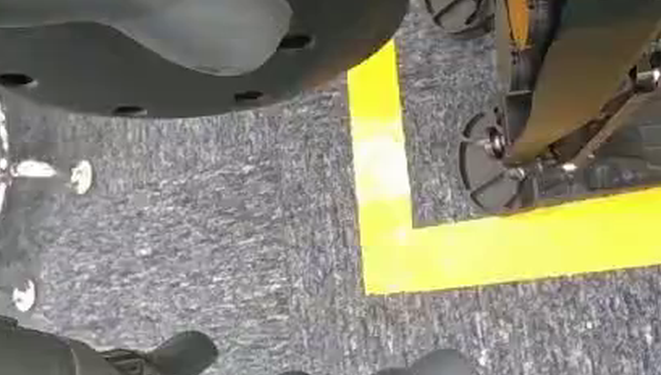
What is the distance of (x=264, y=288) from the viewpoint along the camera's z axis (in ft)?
2.48

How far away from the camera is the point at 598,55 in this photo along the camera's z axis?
325 millimetres

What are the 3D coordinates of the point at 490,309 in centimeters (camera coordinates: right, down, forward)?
(13.9, 10.7, 62.0)

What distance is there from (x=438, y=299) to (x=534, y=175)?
142 millimetres

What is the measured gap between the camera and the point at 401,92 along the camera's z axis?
70.1 centimetres

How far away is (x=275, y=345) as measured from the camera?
2.423 feet

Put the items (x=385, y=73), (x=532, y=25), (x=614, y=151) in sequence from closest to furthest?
(x=532, y=25) → (x=614, y=151) → (x=385, y=73)

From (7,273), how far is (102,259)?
213 mm

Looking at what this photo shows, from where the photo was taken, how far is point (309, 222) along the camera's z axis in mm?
737

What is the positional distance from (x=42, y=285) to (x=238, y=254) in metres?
0.36

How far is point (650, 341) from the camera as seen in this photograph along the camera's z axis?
21.54 inches

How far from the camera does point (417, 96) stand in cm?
69.0

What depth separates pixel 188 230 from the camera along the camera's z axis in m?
0.83

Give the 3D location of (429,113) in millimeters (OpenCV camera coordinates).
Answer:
(93, -71, 681)

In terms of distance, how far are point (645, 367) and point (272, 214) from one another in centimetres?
39.1

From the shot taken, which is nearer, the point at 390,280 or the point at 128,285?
the point at 390,280

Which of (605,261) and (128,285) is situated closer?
(605,261)

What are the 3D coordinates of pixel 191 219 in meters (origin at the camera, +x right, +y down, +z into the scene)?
(-0.167, 0.038, 0.826)

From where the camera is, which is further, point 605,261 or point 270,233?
point 270,233

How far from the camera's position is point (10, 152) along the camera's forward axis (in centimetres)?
104.7

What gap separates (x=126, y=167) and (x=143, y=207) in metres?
0.07

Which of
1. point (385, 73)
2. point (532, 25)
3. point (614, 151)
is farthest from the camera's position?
point (385, 73)

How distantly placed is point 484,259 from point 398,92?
0.614 ft
